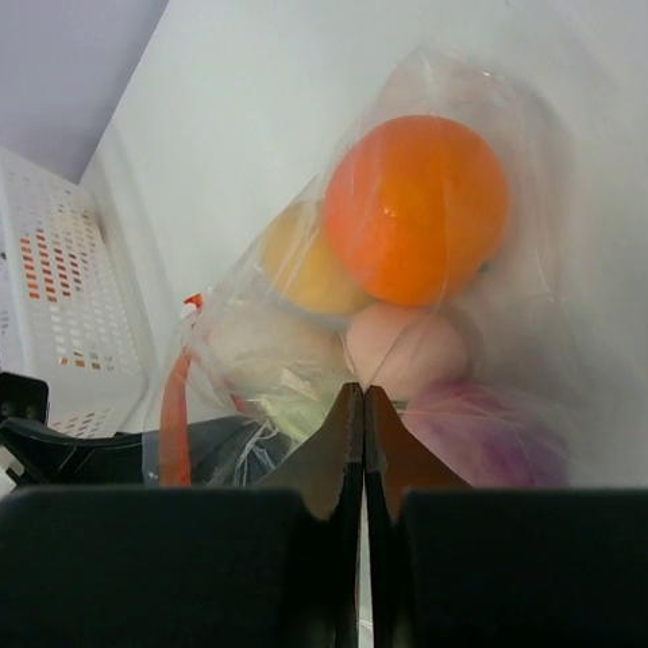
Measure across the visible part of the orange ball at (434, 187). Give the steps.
True size ≈ 7.8 cm
Endpoints: (353, 277), (480, 138)
Size in the image = √((480 - 353)² + (277 - 138)²) = 188 px
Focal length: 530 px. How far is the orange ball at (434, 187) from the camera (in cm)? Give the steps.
Distance from the camera = focal length × true size / size in the image = 530 × 7.8 / 188 = 22.0 cm
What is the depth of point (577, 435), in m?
0.21
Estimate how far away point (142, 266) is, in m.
0.50
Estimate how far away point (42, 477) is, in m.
0.25
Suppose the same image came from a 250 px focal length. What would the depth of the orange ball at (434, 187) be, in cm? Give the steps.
Distance from the camera = focal length × true size / size in the image = 250 × 7.8 / 188 = 10.4 cm
